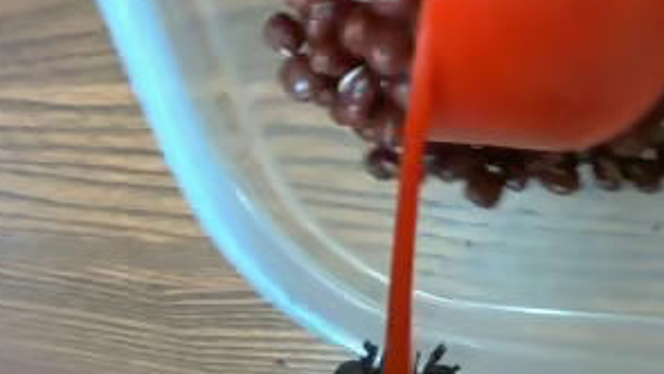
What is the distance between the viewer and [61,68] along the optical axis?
209mm

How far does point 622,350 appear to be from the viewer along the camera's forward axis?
189mm

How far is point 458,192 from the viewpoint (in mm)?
181

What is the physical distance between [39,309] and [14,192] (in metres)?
0.055

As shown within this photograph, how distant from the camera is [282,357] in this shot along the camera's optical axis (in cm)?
24.5

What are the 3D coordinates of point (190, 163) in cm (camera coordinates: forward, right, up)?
(10.3, -1.9, 0.3)

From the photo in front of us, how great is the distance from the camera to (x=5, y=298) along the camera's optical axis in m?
0.288

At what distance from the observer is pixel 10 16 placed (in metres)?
0.205

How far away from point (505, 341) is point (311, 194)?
6.8cm

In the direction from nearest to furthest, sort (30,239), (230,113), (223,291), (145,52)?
(145,52)
(230,113)
(223,291)
(30,239)

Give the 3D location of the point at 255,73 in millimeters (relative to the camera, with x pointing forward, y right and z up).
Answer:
(184, -19, 29)

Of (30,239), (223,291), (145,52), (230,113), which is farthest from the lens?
(30,239)

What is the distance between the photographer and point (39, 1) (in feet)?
0.650

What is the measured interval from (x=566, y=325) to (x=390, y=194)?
5.9 centimetres

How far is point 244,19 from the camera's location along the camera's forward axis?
6.93 inches

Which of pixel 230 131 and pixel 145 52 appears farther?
pixel 230 131

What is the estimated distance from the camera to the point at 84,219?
0.797ft

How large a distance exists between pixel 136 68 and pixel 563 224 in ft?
0.377

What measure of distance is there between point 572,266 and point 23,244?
0.185 metres

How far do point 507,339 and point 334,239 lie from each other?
0.056 meters

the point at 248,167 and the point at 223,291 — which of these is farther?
the point at 223,291

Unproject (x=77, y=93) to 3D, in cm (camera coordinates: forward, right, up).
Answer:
(21.2, -7.1, 2.7)
